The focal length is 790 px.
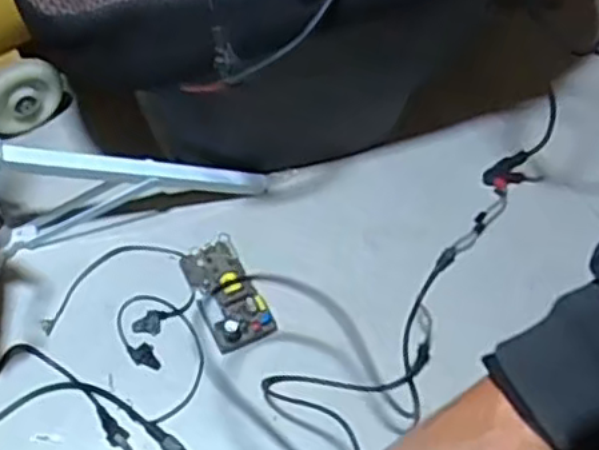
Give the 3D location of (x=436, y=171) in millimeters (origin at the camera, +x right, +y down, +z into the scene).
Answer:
(169, -69, 1027)

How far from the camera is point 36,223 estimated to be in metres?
0.917

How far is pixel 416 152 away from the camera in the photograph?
104.0 cm

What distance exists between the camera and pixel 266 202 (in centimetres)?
96.3

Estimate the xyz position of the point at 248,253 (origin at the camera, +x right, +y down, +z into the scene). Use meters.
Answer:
(-0.060, 0.032, 0.918)

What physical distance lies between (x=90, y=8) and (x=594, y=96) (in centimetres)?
68.8

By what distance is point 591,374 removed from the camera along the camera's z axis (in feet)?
1.391

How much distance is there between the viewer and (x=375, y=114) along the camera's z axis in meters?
0.984

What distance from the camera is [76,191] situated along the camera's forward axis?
37.10 inches

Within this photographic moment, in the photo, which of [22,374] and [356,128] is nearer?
[22,374]

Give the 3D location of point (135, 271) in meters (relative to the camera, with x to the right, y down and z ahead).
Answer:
(-0.193, 0.055, 0.919)

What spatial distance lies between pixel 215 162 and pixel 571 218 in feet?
1.372

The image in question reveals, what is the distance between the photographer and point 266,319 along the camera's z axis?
2.927 feet

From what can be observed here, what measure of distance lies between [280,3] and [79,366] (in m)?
0.449

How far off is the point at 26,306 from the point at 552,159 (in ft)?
2.229

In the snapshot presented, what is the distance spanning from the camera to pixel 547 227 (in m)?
0.966

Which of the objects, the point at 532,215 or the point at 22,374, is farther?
the point at 532,215

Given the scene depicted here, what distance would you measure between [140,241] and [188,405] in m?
0.207

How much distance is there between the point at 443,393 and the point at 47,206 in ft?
1.675

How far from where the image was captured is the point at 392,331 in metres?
0.900
